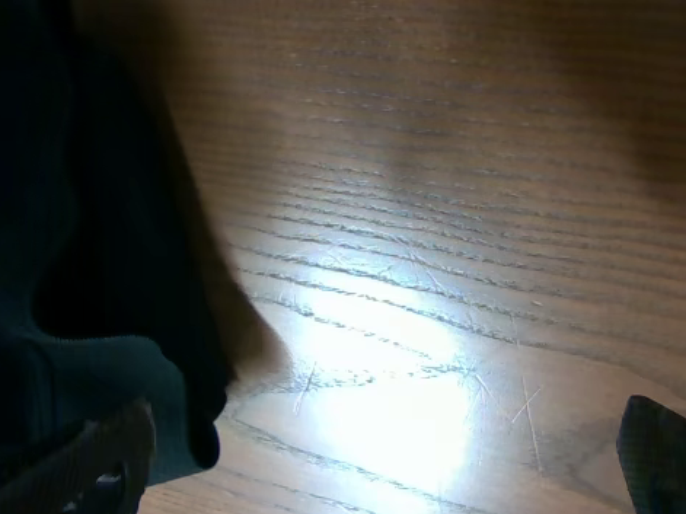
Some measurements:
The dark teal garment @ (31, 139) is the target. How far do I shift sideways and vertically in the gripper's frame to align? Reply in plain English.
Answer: Go 12.5 cm left and 4.2 cm up.
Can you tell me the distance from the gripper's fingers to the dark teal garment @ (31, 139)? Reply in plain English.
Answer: Approximately 16.2 cm.
